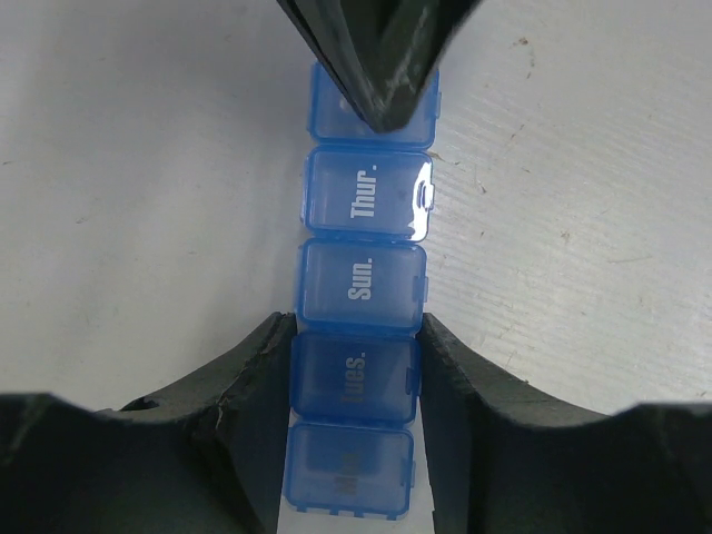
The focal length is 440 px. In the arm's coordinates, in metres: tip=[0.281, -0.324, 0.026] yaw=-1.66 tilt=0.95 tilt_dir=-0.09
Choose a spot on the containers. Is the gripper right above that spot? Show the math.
Containers: pixel (358, 278)
Spot straight below the gripper: (356, 324)
Offset right in the picture: about 0.001 m
Offset up in the picture: about 0.015 m
Picture right, in the arm's axes = (cos(yaw), sin(yaw)) = (cos(-1.66), sin(-1.66)) = (-0.089, -0.996)
Picture up, in the arm's axes = (-sin(yaw), cos(yaw)) = (0.996, -0.089)
Move = offset right * picture right + offset up * picture up = 0.001 * (-0.089, -0.996) + 0.015 * (0.996, -0.089) = (0.015, -0.002) m
New position = tip + move = (0.281, -0.324) + (0.015, -0.002) = (0.296, -0.326) m
Length of the move = sqrt(0.015^2 + (-0.002)^2) = 0.015 m
Lined up (within 0.02 m)? 0.015 < 0.02, so yes
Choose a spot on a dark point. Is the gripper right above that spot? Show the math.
Dark point: pixel (384, 78)
Spot straight below the gripper: (356, 324)
Offset right in the picture: about 0.007 m
Offset up in the picture: about 0.056 m
Picture right, in the arm's axes = (cos(yaw), sin(yaw)) = (cos(-1.66), sin(-1.66)) = (-0.089, -0.996)
Picture up, in the arm's axes = (-sin(yaw), cos(yaw)) = (0.996, -0.089)
Move = offset right * picture right + offset up * picture up = 0.007 * (-0.089, -0.996) + 0.056 * (0.996, -0.089) = (0.055, -0.012) m
New position = tip + move = (0.281, -0.324) + (0.055, -0.012) = (0.336, -0.336) m
Length of the move = sqrt(0.055^2 + (-0.012)^2) = 0.056 m
Lined up (within 0.02 m)? 0.056 >= 0.02, so no
